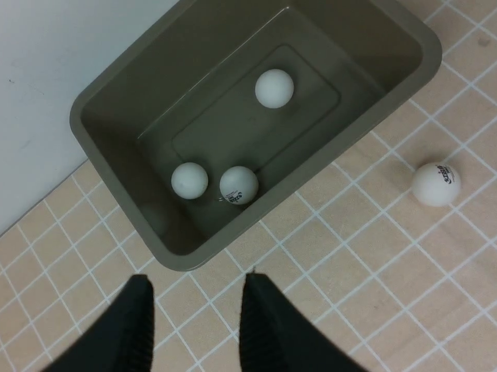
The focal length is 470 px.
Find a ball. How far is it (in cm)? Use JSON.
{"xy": [436, 180], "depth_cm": 41.1}
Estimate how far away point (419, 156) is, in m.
0.457
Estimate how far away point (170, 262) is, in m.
0.416
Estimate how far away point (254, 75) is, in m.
0.533
